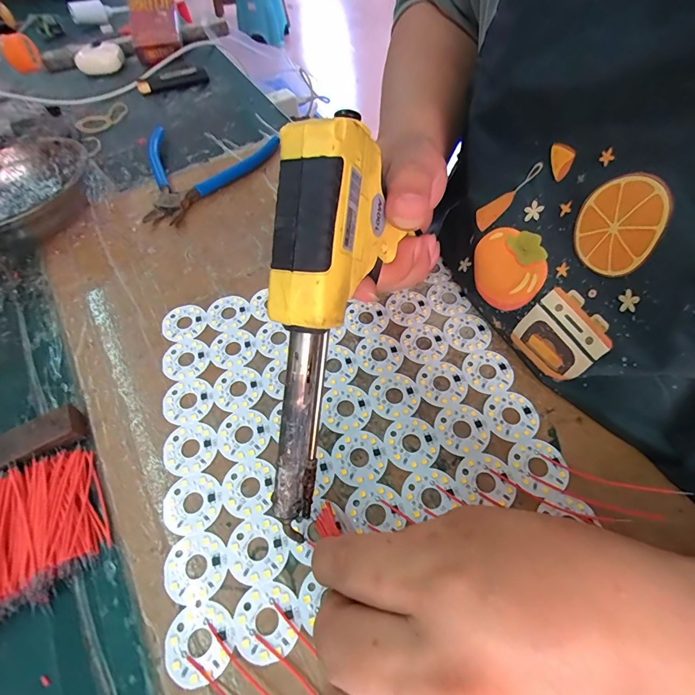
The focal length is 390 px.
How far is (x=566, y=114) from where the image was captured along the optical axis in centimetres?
18.9

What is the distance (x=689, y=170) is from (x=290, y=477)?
0.204 metres

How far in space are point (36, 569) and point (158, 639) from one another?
0.224 feet

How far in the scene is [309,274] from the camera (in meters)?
0.149

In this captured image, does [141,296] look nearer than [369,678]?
No

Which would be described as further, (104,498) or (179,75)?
(179,75)

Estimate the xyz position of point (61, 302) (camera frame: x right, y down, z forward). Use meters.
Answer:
(-0.211, -0.034, 0.285)

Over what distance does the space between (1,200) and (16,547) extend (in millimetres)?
302

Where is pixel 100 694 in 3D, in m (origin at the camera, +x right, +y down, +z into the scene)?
(-0.108, 0.152, 0.169)

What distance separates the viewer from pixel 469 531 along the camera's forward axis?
0.426ft

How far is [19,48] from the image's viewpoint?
0.382 meters

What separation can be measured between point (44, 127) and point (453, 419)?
49.8cm

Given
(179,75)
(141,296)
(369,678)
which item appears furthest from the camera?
(179,75)

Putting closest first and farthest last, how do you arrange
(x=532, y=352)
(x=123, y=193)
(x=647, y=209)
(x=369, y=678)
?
(x=369, y=678) → (x=647, y=209) → (x=532, y=352) → (x=123, y=193)

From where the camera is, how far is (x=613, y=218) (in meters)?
0.178

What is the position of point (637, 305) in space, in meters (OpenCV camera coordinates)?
(0.130, -0.019, 0.173)

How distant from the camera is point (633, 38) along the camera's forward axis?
156 millimetres

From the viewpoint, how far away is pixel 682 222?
0.502ft

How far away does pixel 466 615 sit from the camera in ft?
0.355

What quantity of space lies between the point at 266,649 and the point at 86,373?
0.195m

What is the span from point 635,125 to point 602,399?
136mm

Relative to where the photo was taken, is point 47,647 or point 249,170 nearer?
point 47,647

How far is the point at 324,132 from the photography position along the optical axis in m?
0.142
